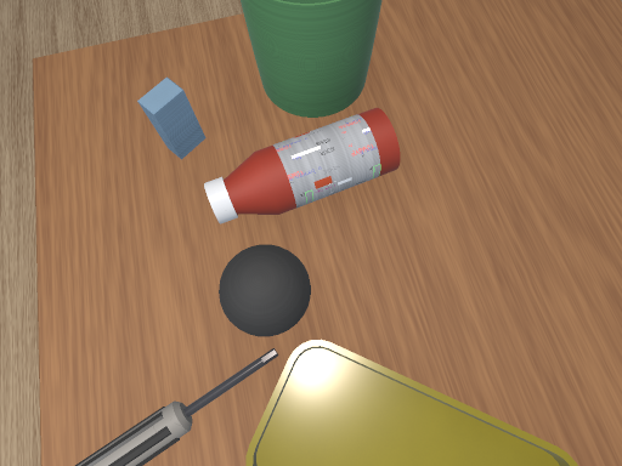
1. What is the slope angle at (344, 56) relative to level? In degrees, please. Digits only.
88
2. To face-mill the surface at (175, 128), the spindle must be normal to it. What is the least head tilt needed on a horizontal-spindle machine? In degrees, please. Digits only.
0
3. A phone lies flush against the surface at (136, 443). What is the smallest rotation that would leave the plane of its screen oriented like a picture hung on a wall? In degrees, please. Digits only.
84
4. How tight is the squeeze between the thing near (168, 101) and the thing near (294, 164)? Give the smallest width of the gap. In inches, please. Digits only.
1.8
